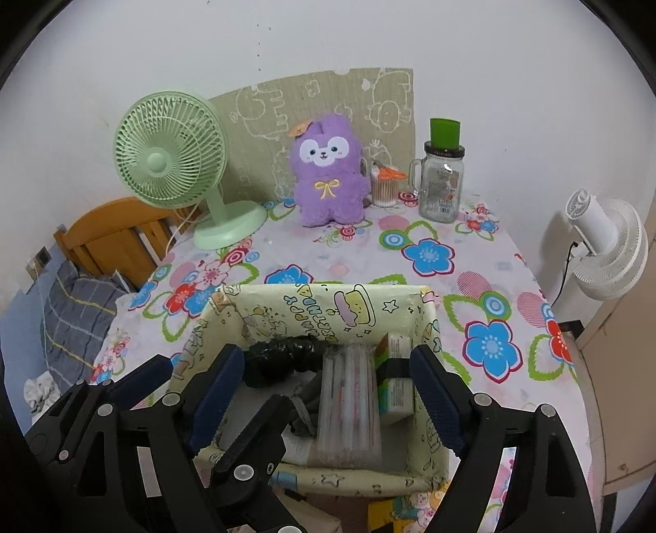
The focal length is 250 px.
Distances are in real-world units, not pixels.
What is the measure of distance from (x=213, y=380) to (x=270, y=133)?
53.2 centimetres

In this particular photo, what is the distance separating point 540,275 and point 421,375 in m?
0.88

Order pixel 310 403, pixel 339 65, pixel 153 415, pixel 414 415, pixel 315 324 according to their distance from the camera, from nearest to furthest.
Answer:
pixel 153 415, pixel 414 415, pixel 310 403, pixel 315 324, pixel 339 65

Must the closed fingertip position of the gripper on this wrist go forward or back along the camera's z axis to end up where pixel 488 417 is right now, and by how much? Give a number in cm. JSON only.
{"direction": "back", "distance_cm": 6.9}

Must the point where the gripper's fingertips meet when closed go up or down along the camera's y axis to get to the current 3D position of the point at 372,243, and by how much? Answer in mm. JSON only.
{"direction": "up", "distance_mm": 98}

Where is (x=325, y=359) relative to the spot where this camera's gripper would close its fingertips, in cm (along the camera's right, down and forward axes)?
(-0.2, 3.0, 7.8)

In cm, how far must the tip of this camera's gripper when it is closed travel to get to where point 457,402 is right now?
7.3

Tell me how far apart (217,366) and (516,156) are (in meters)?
0.68

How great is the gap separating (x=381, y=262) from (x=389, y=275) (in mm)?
32

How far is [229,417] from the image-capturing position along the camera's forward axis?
21.9 cm

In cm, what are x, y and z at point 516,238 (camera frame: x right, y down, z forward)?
(54.7, -12.1, 56.6)

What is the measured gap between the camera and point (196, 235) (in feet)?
1.60

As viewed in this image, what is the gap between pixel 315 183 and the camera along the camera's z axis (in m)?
0.42

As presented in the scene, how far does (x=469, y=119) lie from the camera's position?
39.0 cm

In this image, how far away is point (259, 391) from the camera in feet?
0.78

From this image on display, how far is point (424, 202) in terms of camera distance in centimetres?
41.5

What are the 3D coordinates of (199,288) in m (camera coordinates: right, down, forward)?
(-0.212, 0.012, 0.387)

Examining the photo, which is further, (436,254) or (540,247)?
(540,247)

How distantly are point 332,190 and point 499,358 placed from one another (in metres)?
0.36

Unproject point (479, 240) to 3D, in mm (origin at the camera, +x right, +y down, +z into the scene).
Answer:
(265, -69, 375)

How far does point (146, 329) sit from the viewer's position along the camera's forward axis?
334 millimetres

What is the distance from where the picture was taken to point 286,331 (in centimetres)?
24.8

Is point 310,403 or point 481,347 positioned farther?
point 481,347

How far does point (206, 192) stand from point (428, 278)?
0.38m

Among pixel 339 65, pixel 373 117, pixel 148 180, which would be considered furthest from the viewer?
pixel 373 117

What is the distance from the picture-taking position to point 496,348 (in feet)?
0.78
